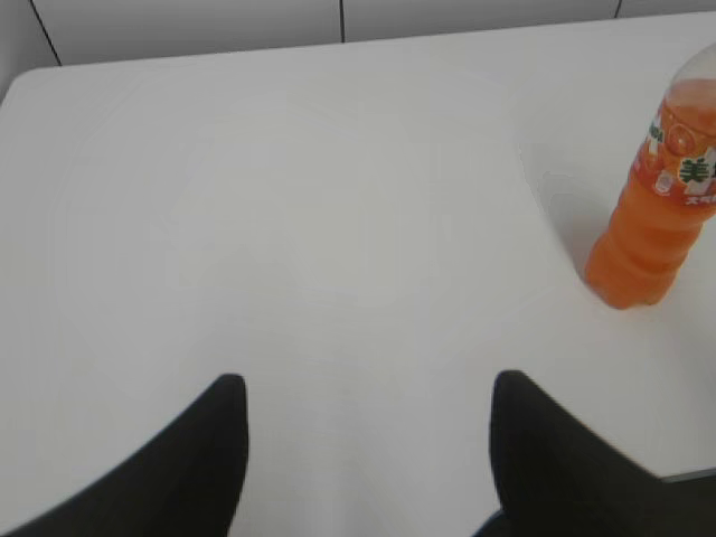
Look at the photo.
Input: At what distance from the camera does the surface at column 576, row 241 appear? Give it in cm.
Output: 47.4
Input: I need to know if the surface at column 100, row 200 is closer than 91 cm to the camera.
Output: yes
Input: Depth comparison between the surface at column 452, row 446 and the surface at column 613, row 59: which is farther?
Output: surface at column 613, row 59
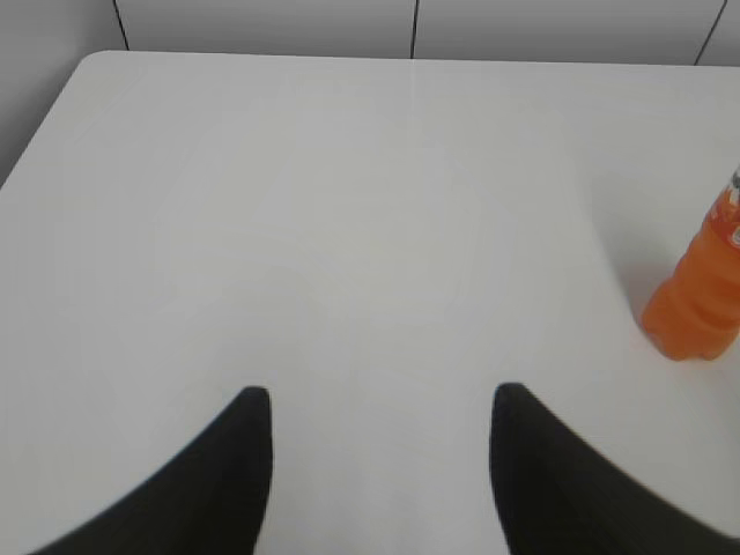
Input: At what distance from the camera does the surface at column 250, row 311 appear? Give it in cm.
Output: 43.3
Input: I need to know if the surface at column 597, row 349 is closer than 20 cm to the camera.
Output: no
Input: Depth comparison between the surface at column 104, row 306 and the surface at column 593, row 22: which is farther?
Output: surface at column 593, row 22
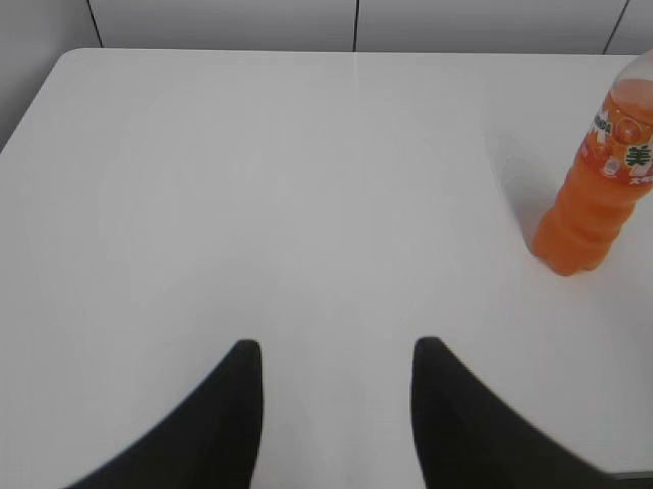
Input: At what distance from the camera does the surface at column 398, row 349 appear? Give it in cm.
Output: 39.1
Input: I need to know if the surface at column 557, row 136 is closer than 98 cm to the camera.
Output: yes
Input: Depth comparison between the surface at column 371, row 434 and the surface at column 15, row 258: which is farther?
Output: surface at column 15, row 258
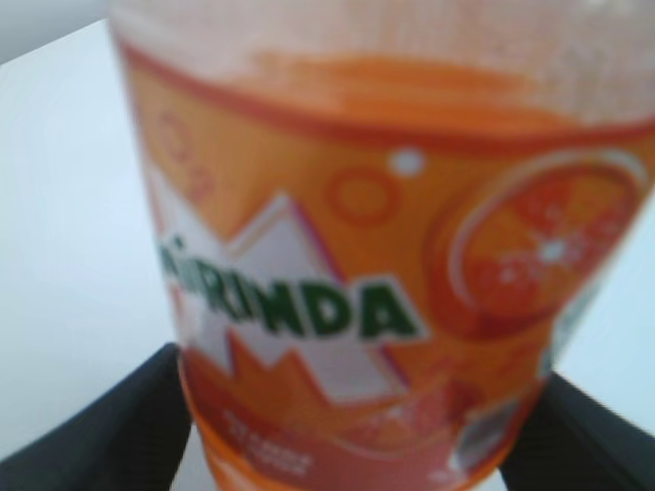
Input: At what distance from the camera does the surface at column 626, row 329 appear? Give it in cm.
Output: 23.6
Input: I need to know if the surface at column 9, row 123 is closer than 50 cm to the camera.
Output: yes
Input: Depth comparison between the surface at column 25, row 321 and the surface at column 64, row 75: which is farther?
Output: surface at column 64, row 75
